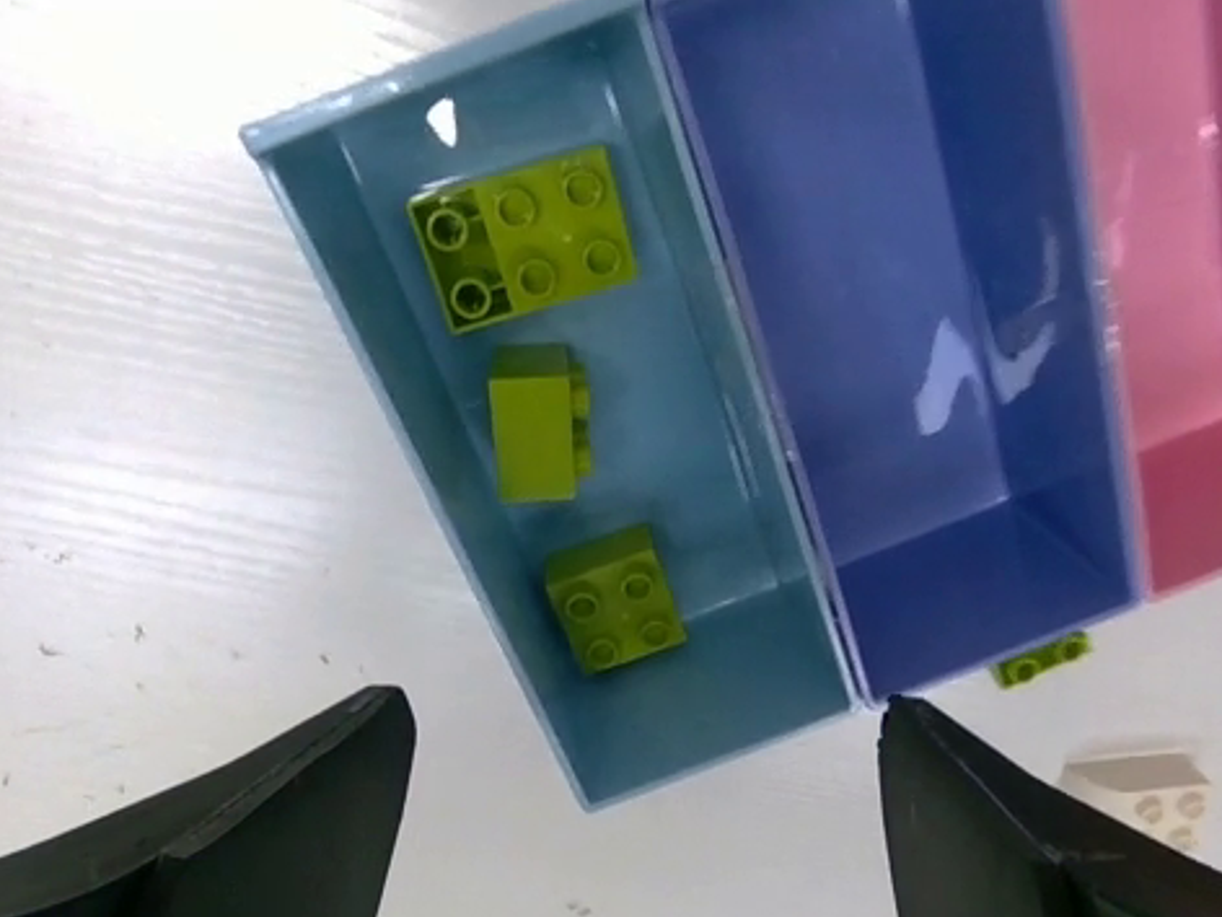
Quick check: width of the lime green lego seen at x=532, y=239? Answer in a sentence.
Edge to edge, the lime green lego seen at x=532, y=239 spans 3.1 centimetres.
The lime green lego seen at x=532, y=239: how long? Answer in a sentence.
Based on the photo, the length of the lime green lego seen at x=532, y=239 is estimated at 4.7 centimetres.
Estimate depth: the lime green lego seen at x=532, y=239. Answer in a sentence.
In this image, the depth of the lime green lego seen at x=532, y=239 is roughly 23.7 centimetres.
